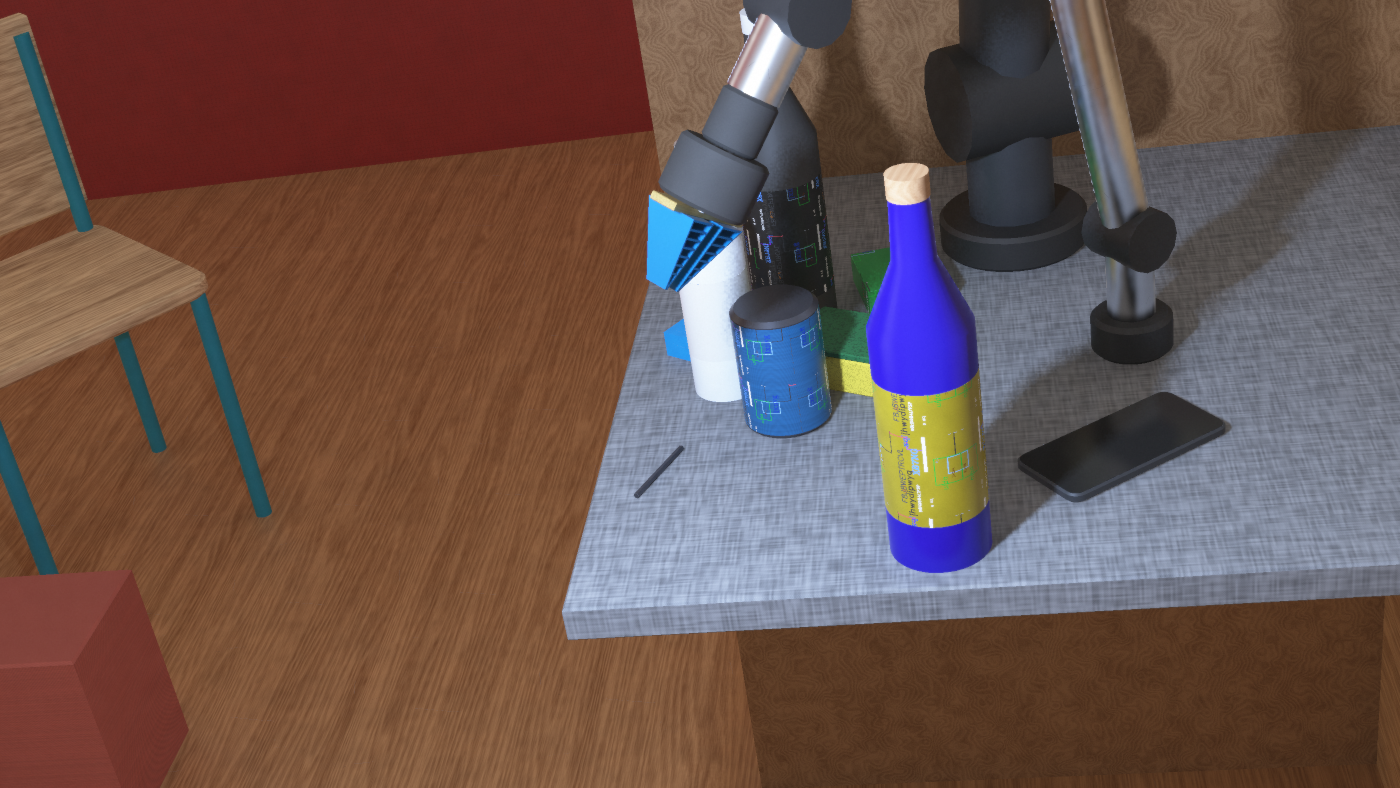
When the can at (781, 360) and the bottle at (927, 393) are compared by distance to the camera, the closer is the bottle.
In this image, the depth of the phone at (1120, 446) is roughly 4.7 feet.
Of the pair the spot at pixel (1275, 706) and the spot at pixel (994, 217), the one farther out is the spot at pixel (1275, 706).
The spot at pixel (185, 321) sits 13.1 feet from the camera.
